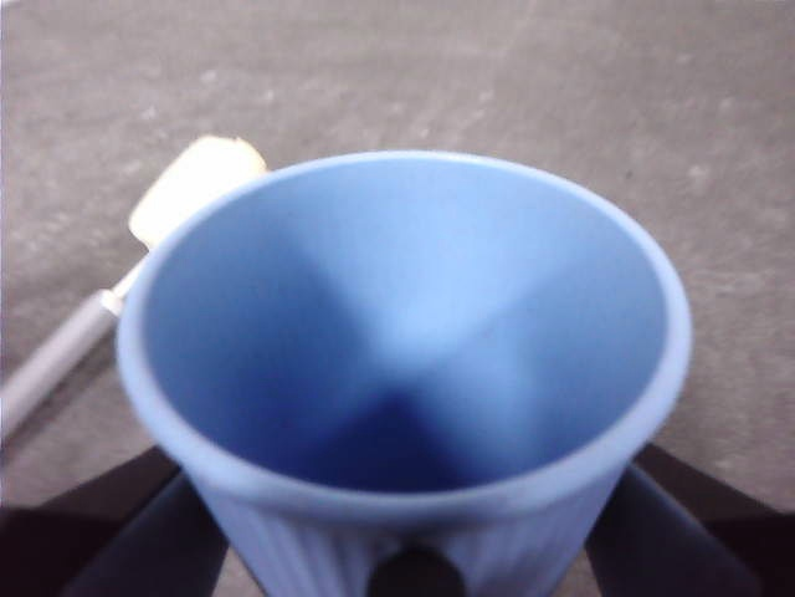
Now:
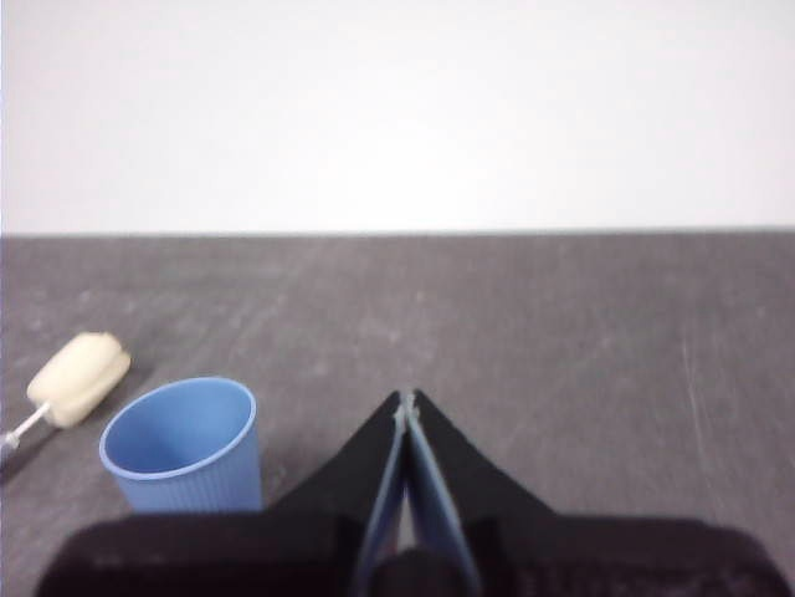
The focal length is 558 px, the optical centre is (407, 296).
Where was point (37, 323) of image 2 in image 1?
[150, 113]
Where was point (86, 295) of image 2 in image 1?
[210, 75]
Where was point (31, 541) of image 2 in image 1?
hidden
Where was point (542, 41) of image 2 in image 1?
out of view
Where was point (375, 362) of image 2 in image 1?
[674, 222]
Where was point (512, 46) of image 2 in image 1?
out of view
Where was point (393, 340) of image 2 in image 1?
[698, 182]
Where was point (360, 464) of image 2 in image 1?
on the gripper
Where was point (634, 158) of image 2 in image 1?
out of view
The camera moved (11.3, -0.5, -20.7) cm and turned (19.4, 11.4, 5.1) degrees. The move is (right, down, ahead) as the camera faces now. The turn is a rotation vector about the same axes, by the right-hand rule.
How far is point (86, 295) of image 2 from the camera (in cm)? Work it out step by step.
Same point in image 1: (210, 75)
Lens distortion: small
With the camera's turn undone = (210, 75) rotated by (-19.4, -11.4, -5.1) degrees = (81, 287)
Parallax in y = 287 - 295 = -8 px, too small to triangulate
Depth ≈ 69.7 cm
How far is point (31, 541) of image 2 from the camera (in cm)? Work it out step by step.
Same point in image 1: hidden, so can't triangulate
Depth ≈ 37.5 cm
